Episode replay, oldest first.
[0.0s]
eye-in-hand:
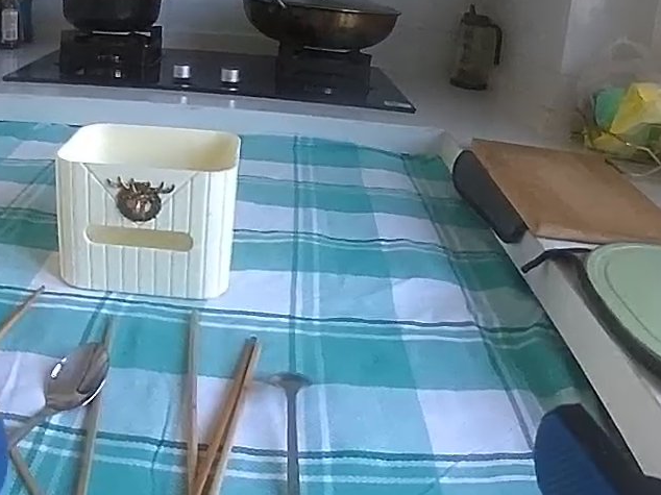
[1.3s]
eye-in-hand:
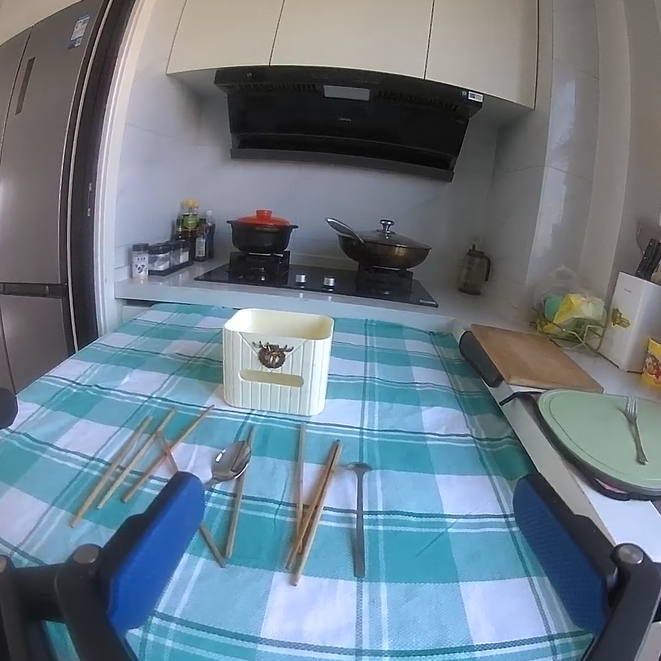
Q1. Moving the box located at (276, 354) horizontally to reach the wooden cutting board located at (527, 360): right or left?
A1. right

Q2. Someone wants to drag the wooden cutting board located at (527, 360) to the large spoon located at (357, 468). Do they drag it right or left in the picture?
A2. left

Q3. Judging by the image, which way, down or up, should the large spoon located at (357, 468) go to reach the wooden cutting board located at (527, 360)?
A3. up

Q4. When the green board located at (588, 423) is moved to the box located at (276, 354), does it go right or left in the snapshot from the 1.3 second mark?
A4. left

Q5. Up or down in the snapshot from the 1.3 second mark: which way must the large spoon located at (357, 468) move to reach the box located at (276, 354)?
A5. up

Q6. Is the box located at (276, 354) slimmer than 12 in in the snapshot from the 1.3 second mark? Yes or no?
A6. yes

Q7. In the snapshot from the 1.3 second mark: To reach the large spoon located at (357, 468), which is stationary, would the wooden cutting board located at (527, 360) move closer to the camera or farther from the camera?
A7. closer

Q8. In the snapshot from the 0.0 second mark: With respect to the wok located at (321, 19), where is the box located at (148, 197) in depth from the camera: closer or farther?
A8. closer

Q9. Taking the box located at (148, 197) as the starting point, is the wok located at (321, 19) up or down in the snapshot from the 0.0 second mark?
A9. up

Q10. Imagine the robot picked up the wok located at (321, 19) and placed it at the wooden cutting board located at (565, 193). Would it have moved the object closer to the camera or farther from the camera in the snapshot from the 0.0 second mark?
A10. closer

